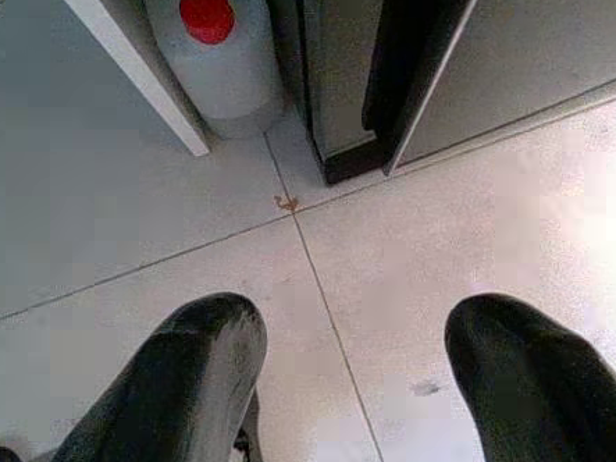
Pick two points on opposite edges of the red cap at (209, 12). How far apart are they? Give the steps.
True span ≈ 3.9 cm
Endpoints: (186, 24), (228, 3)
Span in the image = √((228 - 186)² + (24 - 3)²) = 47 px
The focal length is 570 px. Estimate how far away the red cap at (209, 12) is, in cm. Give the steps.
Depth = focal length · true span / span in the image = 570 · 3.9 / 47 = 47.3 cm
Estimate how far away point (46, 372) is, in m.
0.674
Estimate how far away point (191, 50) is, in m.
0.483
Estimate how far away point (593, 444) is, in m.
0.062
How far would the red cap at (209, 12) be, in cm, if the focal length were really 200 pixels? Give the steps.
Depth = focal length · true span / span in the image = 200 · 3.9 / 47 = 16.6 cm
